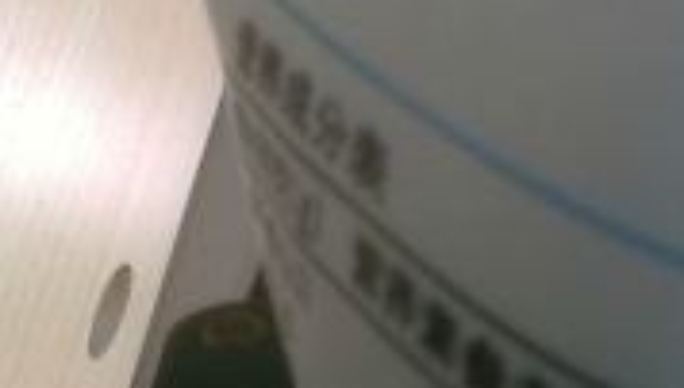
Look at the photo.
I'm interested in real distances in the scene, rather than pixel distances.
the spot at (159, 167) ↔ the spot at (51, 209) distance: 125 mm
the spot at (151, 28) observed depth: 381 mm
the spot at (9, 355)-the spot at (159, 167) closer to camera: the spot at (9, 355)
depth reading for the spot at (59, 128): 314 mm
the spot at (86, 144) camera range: 346 mm
